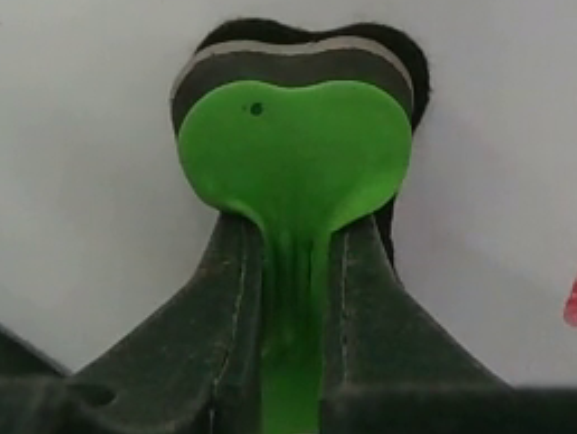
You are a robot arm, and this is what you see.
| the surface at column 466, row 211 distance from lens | 0.148 metres |
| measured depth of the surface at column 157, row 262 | 0.159 metres |
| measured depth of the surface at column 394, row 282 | 0.105 metres |
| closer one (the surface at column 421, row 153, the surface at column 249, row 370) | The surface at column 249, row 370 |
